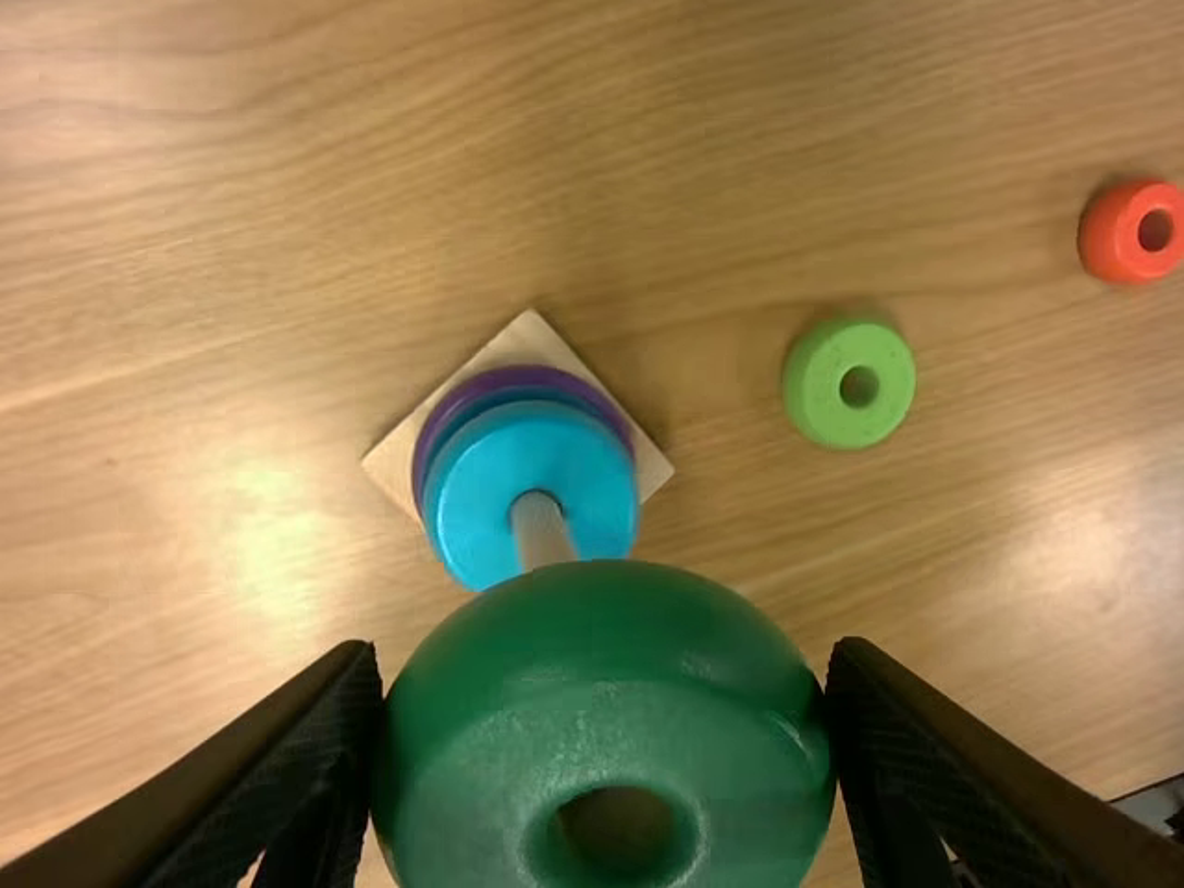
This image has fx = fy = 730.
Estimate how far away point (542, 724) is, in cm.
7.3
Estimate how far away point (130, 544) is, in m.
0.27
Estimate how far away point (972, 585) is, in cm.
33.7
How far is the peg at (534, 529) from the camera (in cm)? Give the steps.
Real span: about 1.3 cm
Edges: (514, 534), (565, 523)
Span in pixels = sqrt((565 - 514)^2 + (534 - 523)^2) = 52 px
Depth = focal length * real span / span in pixels = 730 * 1.3 / 52 = 18.2 cm
